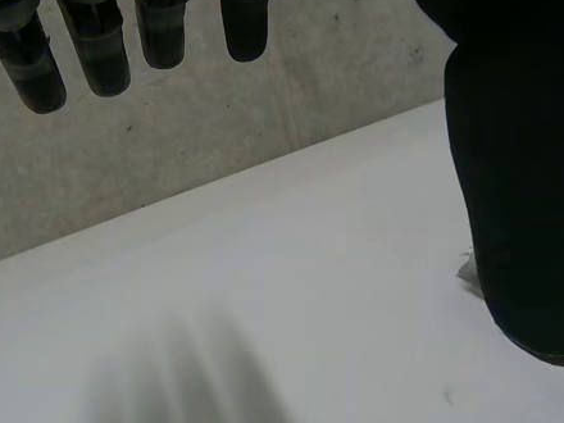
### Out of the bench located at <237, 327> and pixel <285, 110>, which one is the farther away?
Pixel <285, 110>

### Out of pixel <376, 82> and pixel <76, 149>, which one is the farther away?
Pixel <376, 82>

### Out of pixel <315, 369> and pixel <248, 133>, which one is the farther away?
Pixel <248, 133>

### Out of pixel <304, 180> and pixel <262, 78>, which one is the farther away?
Pixel <262, 78>

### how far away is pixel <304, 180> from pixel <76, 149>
28.5cm

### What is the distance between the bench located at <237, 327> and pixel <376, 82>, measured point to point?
52.6cm

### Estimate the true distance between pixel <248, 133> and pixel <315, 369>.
48.1cm

